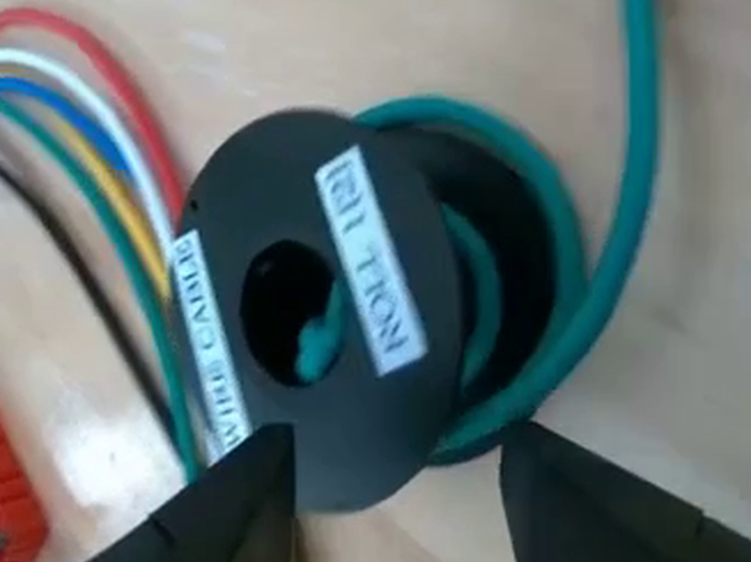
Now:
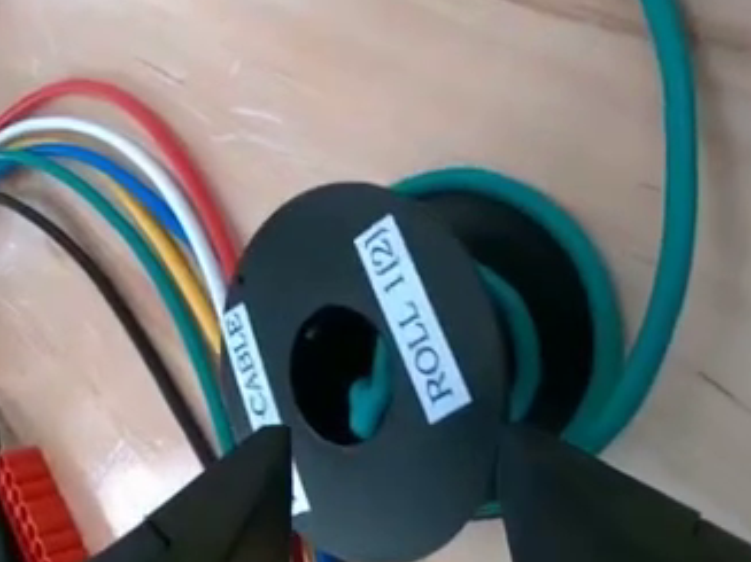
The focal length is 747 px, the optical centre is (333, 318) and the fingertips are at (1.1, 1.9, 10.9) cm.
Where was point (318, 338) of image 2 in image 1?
[272, 273]
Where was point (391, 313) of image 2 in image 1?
[349, 255]
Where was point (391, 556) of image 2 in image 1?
[343, 502]
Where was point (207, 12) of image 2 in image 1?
out of view
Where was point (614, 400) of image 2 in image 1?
[564, 339]
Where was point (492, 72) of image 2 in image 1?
out of view
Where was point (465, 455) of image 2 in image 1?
[418, 404]
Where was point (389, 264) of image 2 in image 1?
[349, 203]
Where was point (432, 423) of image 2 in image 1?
[384, 372]
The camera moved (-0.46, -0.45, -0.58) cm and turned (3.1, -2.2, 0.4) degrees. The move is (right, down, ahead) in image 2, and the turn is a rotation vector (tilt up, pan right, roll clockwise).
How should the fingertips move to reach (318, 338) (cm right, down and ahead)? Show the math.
Match in image 1: (272, 273)
Lens distortion: small
With the camera's turn undone = (272, 273) rotated by (-3.1, 2.2, -0.4) degrees = (301, 314)
Disparity in y = 314 - 338 = -24 px
Pixels from centre = 314 - 318 = -4 px
Depth = (focal length * move down - pixels from centre * move ahead) / disparity = (747 * (-0.45) - (-4) * (-0.58)) / (-24) = (-336.15 - 2.32) / (-24) = -338.47 / (-24) = 14.1 cm
Right of the camera = (x - centre x) * depth / focal length = (318 - 333) * 14.1 / 747 = -0.3 cm
Down from the camera = (y - centre y) * depth / focal length = (338 - 318) * 14.1 / 747 = 0.4 cm
From the fingertips = (right, down, depth) - fingertips = (-0.3, 0.4, 14.1) - (1.1, 1.9, 10.9) = (-1.4, -1.5, 3.2) cm
Would closing now pinch that exact spot? no
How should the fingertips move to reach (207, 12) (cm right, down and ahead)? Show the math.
Match in image 1: out of view, so can't triangulate
Depth by eye ≈ 20.7 cm
Right of the camera = (x - centre x) * depth / focal length = (207 - 333) * 20.7 / 747 = -3.5 cm
Down from the camera = (y - centre y) * depth / focal length = (12 - 318) * 20.7 / 747 = -8.5 cm
From the fingertips = (right, down, depth) - fingertips = (-3.5, -8.5, 20.7) - (1.1, 1.9, 10.9) = (-4.6, -10.4, 9.8) cm
Would closing now pinch that exact spot? no
